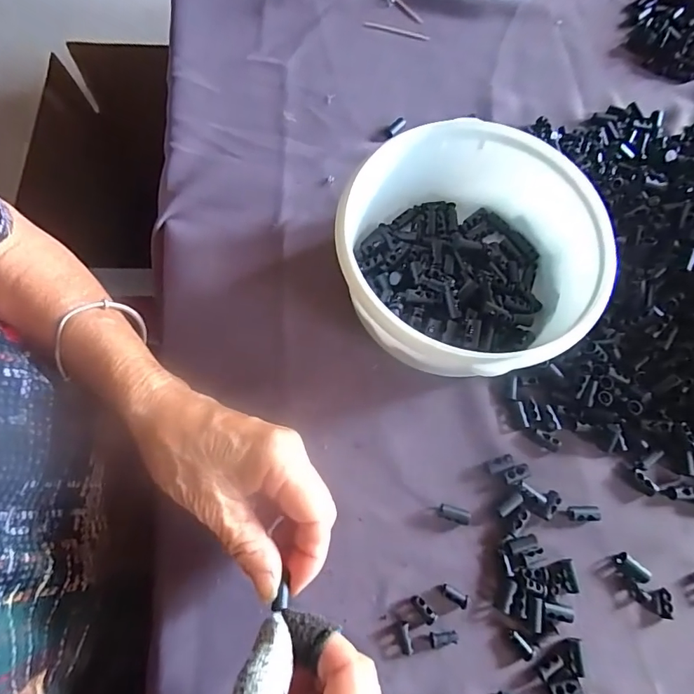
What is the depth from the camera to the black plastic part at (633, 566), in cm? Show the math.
Edges: (614, 555), (647, 582)
Actual size across the line of sight ≈ 2.7 cm
Size in pixels = √((647 - 614)² + (582 - 555)²) = 43 px
Focal length ≈ 450 px
Depth = focal length × actual size / size in pixels = 450 × 2.7 / 43 = 28.3 cm
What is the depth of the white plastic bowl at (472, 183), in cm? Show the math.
Edges: (335, 251), (617, 251)
Actual size across the line of sight ≈ 18.7 cm
Size in pixels = 617 - 335 = 282 px
Depth = focal length × actual size / size in pixels = 450 × 18.7 / 282 = 29.8 cm
